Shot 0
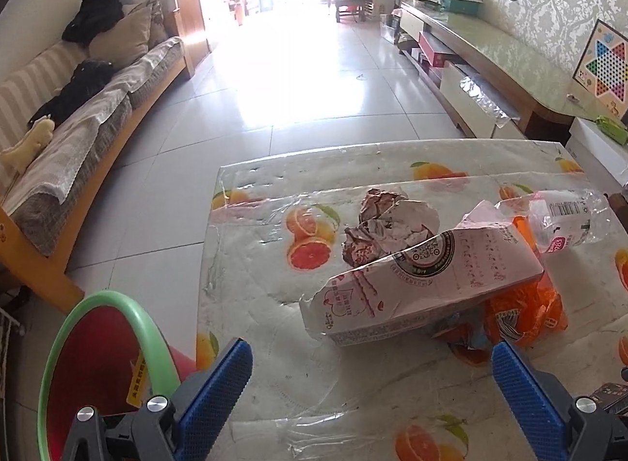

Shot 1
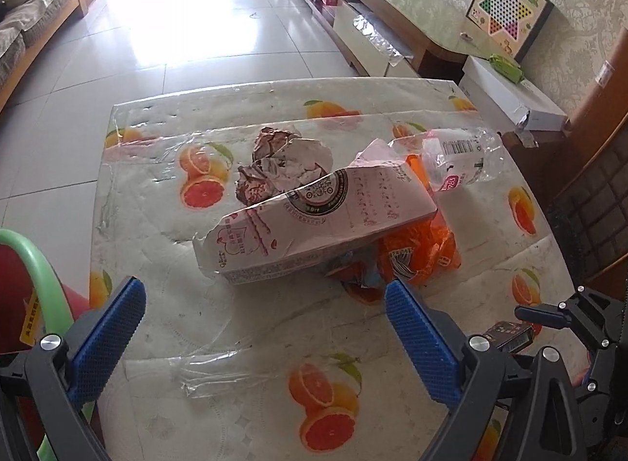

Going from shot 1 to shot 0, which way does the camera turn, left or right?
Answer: Left
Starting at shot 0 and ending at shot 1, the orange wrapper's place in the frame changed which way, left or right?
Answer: Left
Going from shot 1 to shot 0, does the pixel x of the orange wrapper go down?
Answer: No
